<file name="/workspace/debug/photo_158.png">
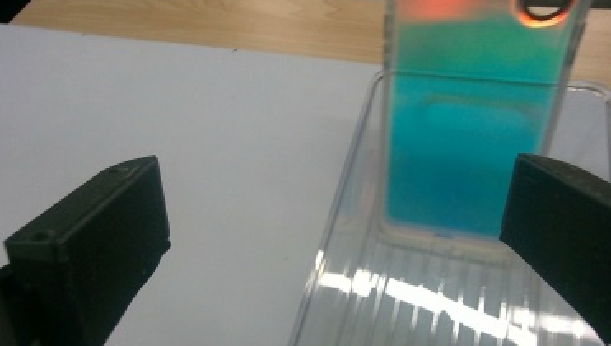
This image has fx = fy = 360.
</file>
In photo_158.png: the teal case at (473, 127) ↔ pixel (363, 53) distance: 17.3 centimeters
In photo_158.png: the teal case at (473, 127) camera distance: 16.4 centimeters
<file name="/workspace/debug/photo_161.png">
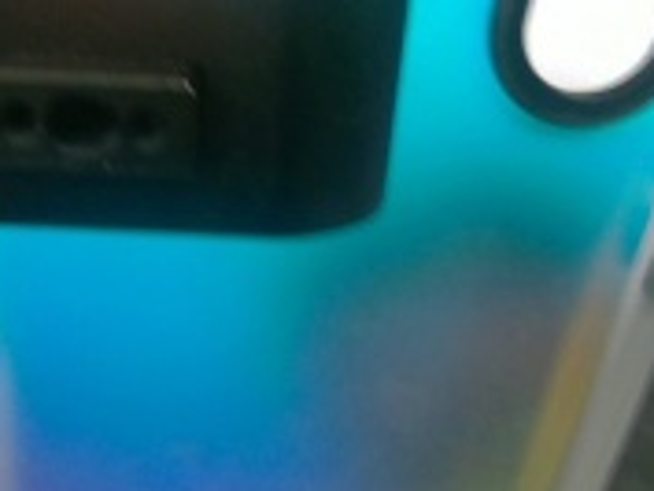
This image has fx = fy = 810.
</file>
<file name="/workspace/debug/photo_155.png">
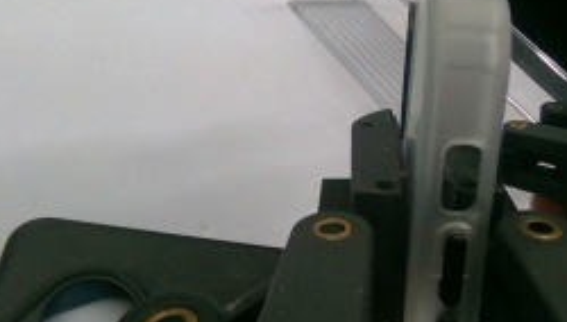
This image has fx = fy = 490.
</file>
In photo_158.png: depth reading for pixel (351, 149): 23.6 centimeters
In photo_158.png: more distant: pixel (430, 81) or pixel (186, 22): Pixel (186, 22)
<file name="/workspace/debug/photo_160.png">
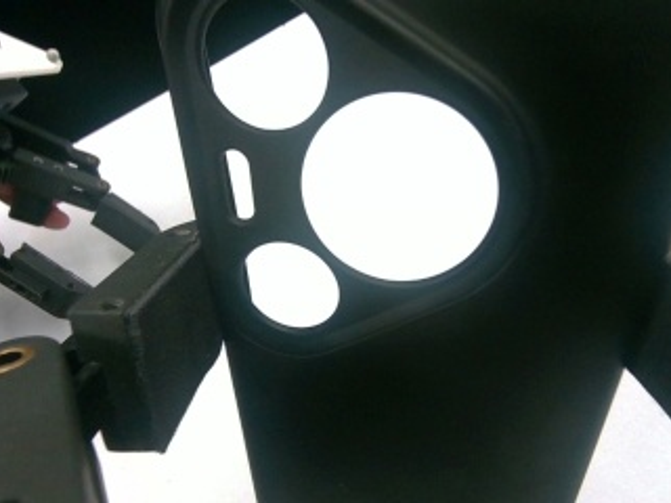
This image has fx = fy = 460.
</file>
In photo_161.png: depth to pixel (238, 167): 6.1 centimeters
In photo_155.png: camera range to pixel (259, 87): 32.1 centimeters
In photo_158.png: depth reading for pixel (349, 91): 26.9 centimeters
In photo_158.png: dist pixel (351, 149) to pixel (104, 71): 27.4 centimeters
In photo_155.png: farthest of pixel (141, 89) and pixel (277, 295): Pixel (141, 89)
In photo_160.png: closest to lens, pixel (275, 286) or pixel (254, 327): Pixel (254, 327)
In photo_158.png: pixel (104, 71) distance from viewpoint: 35.8 centimeters
